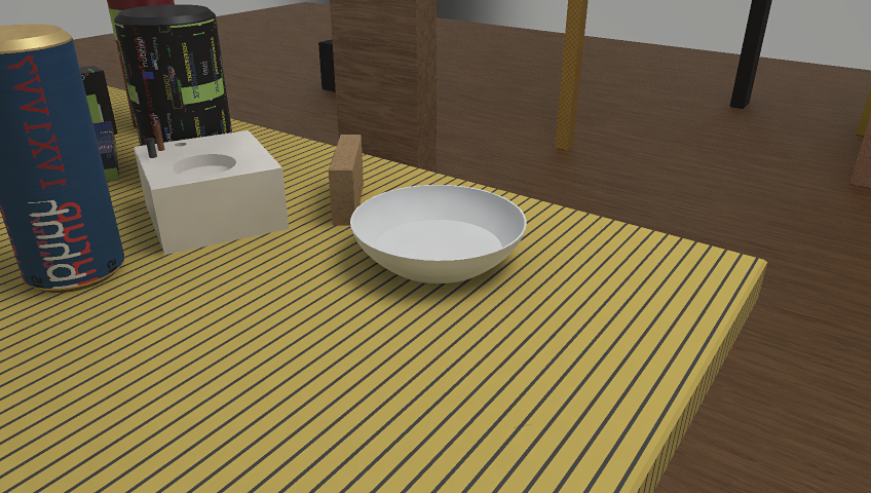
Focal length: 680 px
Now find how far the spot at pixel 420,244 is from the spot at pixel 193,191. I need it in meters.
0.138
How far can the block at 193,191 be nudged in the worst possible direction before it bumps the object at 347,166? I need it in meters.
0.028
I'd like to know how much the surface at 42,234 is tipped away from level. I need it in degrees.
90
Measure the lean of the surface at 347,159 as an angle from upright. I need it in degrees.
89
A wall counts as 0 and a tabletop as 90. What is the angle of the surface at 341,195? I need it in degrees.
0
